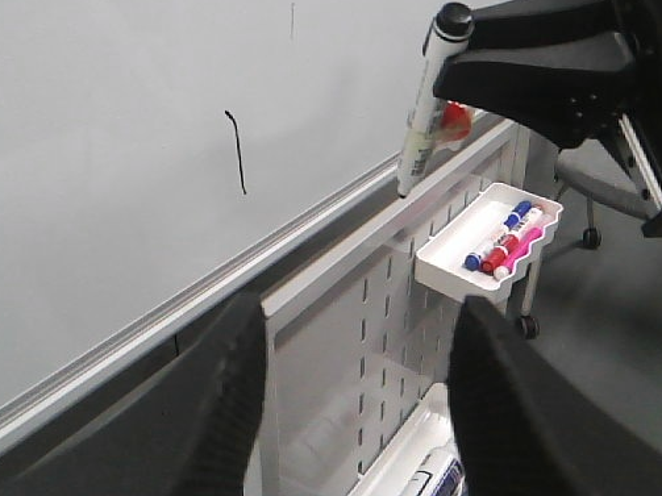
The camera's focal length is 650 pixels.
width (the black cap seen at column 454, row 20) = 1.4cm
